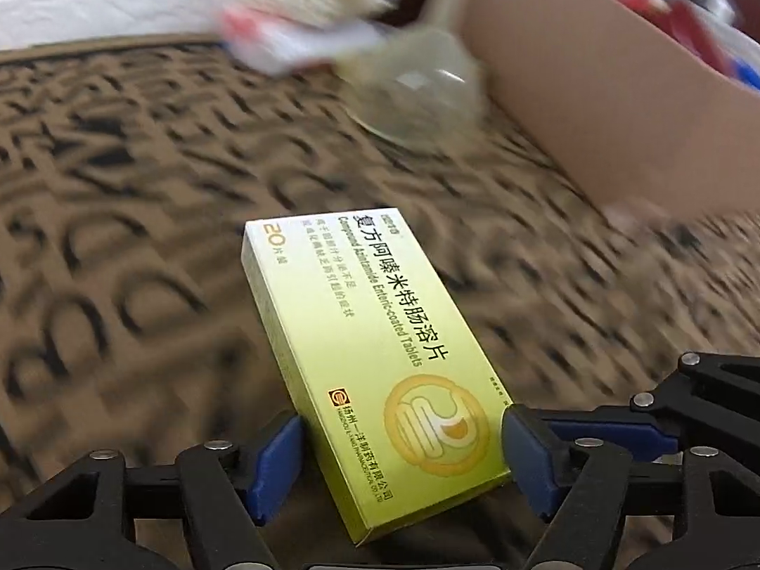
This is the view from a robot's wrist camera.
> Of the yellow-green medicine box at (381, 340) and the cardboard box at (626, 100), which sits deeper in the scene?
cardboard box
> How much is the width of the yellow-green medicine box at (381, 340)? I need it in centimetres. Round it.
6
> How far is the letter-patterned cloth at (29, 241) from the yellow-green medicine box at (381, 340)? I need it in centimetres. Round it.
15
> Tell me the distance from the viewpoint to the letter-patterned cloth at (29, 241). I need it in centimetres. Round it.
18
